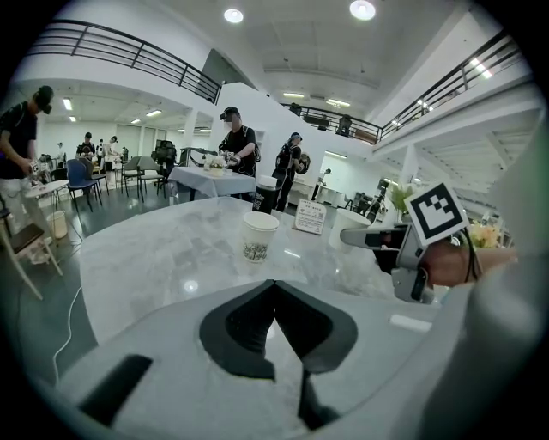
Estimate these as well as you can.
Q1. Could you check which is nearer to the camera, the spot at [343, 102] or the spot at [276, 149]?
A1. It looks like the spot at [276, 149] is nearer.

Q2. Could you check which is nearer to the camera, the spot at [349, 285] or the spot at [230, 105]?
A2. It looks like the spot at [349, 285] is nearer.

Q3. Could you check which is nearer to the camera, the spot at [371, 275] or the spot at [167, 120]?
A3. It looks like the spot at [371, 275] is nearer.

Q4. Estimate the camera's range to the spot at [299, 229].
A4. The depth is 48 cm.

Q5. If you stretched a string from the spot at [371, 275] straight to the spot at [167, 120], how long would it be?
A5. Approximately 573 cm.

